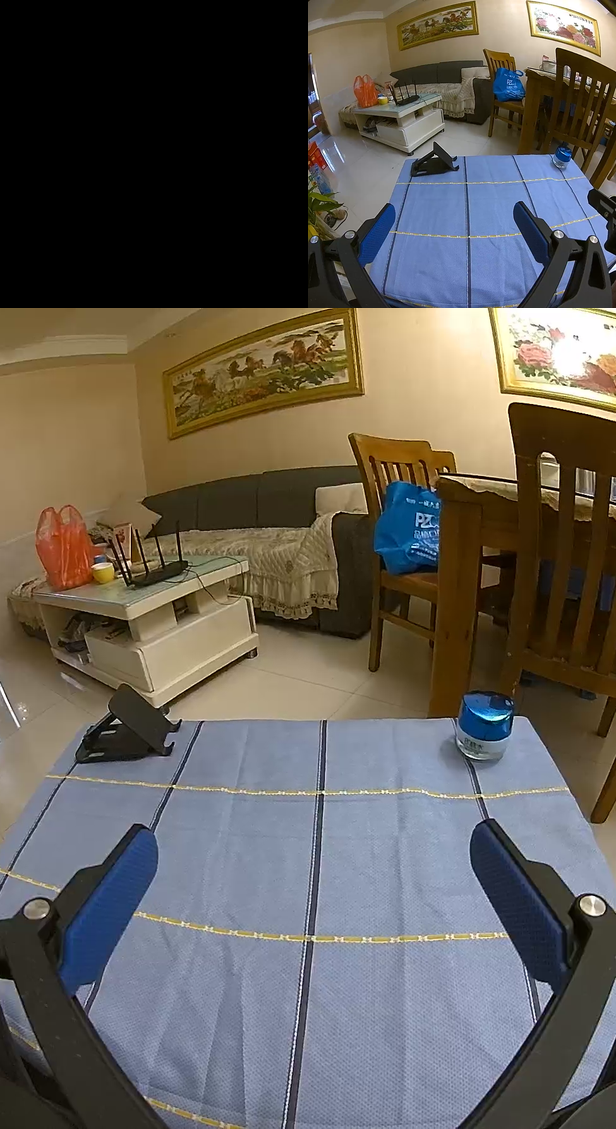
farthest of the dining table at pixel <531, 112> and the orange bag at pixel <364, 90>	The orange bag
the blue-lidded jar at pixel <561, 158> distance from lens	40cm
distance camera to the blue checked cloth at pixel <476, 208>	32cm
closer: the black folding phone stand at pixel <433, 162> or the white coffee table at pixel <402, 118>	The black folding phone stand
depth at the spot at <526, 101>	81cm
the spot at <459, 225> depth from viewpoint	28cm
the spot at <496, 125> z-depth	174cm
